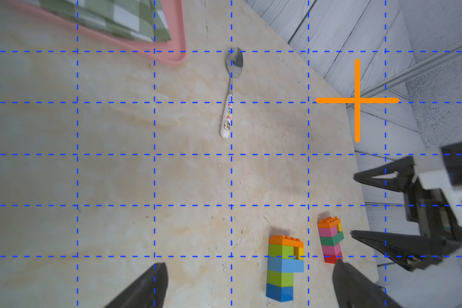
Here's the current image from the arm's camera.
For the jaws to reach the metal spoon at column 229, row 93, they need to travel 3.0 cm to the left, 5.6 cm up and 28.2 cm forward.
